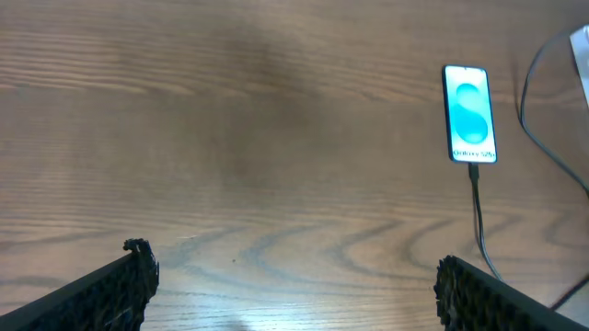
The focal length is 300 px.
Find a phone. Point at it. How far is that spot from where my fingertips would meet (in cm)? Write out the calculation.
Where the fingertips would meet: at (293, 271), depth ≈ 9.5 cm
Phone: at (467, 93), depth ≈ 46.7 cm
Forward = object depth - fingertip depth = 46.7 - 9.5 = 37.2 cm
Right of the fingertips ≈ 26.9 cm
Down from the fingertips ≈ -14.8 cm
Total distance = √(forward² + right² + down²) = √(37.2² + 26.9² + (-14.8)²) = 48.2 cm
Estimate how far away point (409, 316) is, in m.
0.391
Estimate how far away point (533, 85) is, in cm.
49.9
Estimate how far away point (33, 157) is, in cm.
36.2
